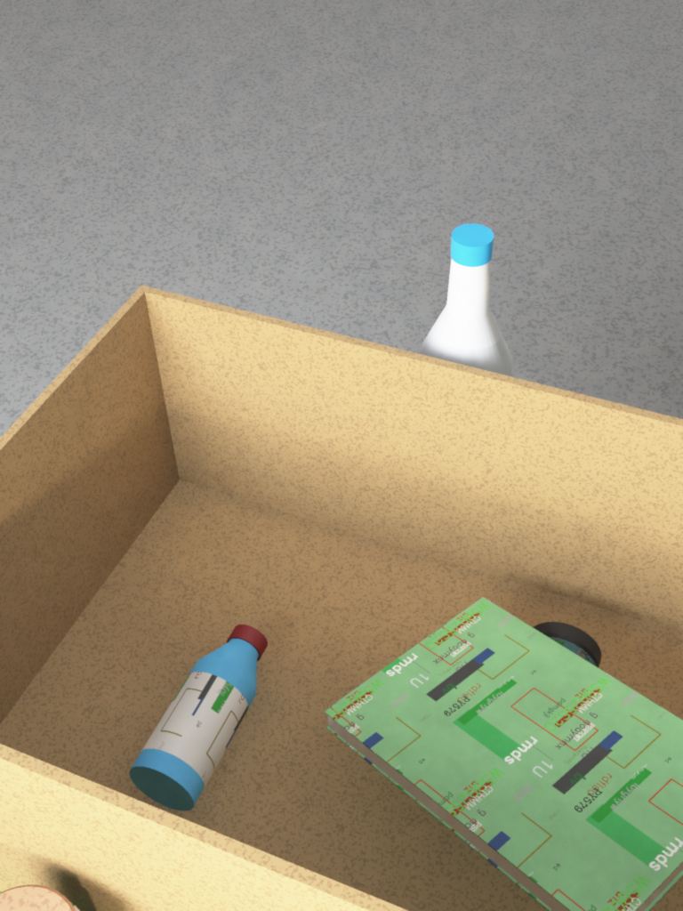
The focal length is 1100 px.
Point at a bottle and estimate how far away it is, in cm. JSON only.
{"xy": [200, 722], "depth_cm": 79.3}
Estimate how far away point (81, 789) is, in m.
0.58
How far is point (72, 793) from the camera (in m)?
0.58
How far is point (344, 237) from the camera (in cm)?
260.3
